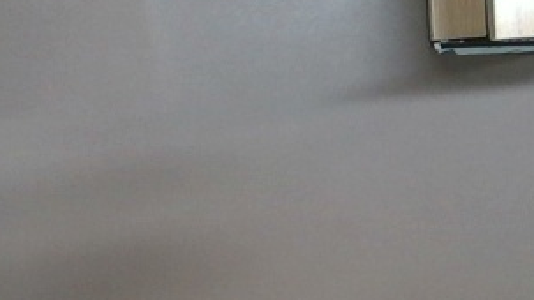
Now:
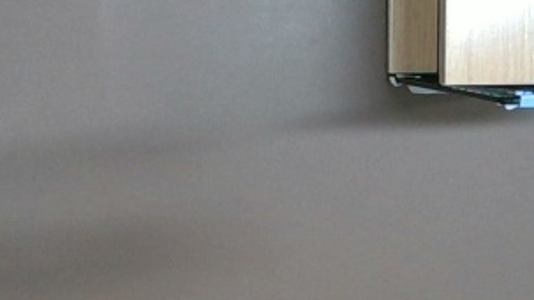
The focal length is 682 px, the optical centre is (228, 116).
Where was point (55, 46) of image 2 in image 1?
[106, 35]
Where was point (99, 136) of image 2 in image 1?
[153, 120]
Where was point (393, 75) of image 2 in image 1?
[437, 41]
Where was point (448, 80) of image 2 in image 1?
[498, 34]
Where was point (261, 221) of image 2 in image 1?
[315, 193]
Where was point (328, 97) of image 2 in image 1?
[374, 68]
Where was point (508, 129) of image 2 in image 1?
out of view
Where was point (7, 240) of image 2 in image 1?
[70, 227]
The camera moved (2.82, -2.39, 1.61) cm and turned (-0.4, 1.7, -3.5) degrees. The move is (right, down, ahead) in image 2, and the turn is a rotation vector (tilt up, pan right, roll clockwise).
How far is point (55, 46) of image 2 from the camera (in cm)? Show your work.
In image 1: (106, 35)
Lens distortion: small
With the camera's turn undone = (106, 35) rotated by (0.4, -1.7, 3.5) degrees = (90, 22)
Parallax in x = 90 - 55 = 35 px
Pixels from centre = 90 - 228 = -138 px
Depth = (focal length * move right - pixels from centre * move ahead) / parallax = (682 * 2.82 - (-138) * 1.61) / 35 = (1923.24 - (-222.18)) / 35 = 2145.42 / 35 = 61.3 cm
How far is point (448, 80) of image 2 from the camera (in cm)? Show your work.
In image 1: (498, 34)
Lens distortion: small
With the camera's turn undone = (498, 34) rotated by (0.4, -1.7, 3.5) degrees = (480, 46)
Parallax in y = 46 - 80 = -34 px
Pixels from centre = 46 - 116 = -70 px
Depth = (focal length * move down - pixels from centre * move ahead) / parallax = (682 * (-2.39) - (-70) * 1.61) / (-34) = (-1629.98 - (-112.7)) / (-34) = -1517.28 / (-34) = 44.6 cm
